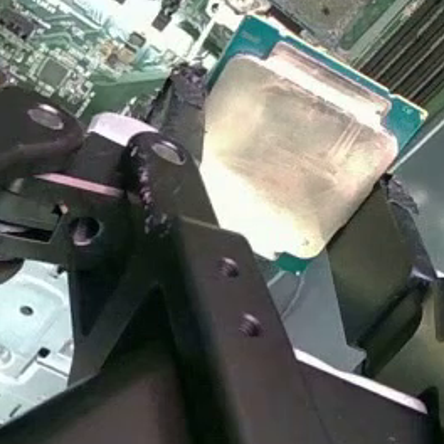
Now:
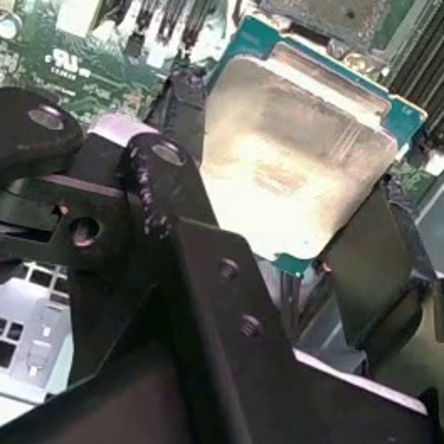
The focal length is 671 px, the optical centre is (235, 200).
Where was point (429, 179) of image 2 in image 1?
hidden
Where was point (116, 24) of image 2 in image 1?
out of view
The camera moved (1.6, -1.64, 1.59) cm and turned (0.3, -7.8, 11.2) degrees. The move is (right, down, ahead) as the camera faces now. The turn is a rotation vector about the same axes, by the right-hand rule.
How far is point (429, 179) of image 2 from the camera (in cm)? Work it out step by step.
Same point in image 1: hidden, so can't triangulate
Depth by eye ≈ 32.9 cm
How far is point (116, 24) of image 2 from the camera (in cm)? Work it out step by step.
Same point in image 1: out of view, so can't triangulate
Depth by eye ≈ 27.8 cm
